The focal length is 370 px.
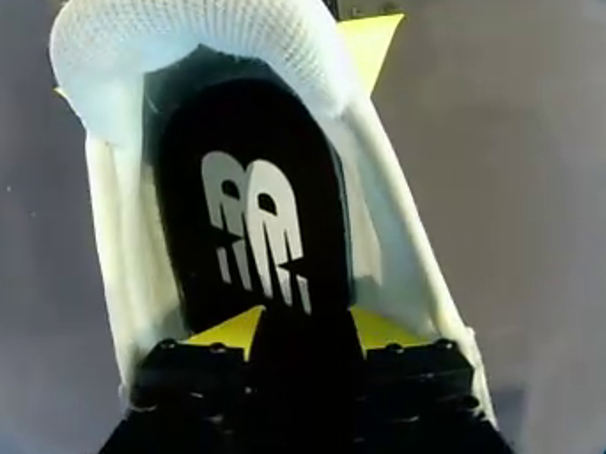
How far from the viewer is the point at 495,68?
15.6 centimetres

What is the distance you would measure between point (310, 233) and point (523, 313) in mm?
147

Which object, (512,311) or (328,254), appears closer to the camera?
(328,254)

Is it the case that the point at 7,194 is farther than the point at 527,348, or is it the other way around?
the point at 527,348

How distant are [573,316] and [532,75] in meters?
0.149

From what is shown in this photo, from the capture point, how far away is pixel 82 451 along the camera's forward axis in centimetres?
17.8

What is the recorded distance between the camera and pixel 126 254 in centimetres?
7.9

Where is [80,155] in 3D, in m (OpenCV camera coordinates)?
(-0.104, -0.030, 0.149)

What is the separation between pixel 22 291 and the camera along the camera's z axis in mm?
158

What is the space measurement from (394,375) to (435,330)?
0.020 metres

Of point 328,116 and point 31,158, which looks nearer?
point 328,116

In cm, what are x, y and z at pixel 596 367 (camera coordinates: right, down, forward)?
(21.2, 11.4, 19.8)

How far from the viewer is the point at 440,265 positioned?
0.171 meters

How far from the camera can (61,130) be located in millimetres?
146

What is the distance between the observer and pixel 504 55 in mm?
155

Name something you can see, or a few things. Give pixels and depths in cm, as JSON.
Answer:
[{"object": "black foam insole", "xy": [250, 204], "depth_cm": 11.2}]

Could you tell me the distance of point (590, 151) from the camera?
0.551 ft

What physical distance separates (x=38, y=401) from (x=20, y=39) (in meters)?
0.210
